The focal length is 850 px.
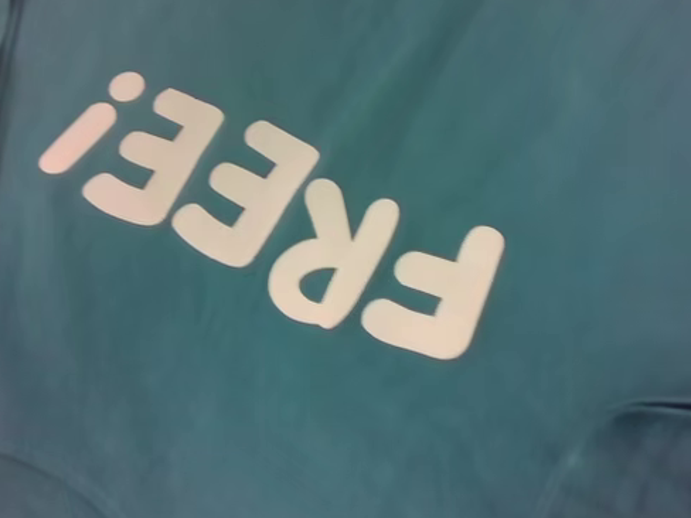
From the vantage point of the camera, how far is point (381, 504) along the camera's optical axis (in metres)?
0.248

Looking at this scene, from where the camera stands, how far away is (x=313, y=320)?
0.275m

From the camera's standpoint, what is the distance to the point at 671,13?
0.296 metres

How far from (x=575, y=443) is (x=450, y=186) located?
0.091m

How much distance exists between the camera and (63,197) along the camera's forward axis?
1.028 ft

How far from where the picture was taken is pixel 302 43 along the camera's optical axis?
32.2 cm

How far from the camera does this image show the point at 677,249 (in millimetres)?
262

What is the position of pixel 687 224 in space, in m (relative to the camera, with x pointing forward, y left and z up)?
(0.264, -0.104, 0.011)

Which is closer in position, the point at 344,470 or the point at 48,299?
the point at 344,470

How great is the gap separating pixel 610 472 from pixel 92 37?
0.822ft

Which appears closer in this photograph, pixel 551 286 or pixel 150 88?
pixel 551 286

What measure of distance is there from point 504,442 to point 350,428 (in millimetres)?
45

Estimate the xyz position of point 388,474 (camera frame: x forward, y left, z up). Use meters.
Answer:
(0.251, -0.012, -0.063)

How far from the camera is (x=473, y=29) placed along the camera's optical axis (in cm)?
30.9

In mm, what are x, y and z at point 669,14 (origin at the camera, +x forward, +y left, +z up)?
(296, -111, 84)

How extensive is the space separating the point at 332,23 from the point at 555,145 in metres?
0.099

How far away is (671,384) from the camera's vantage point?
0.806 ft

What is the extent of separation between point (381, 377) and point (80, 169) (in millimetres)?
141

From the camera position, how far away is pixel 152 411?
273mm

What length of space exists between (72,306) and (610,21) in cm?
21.0
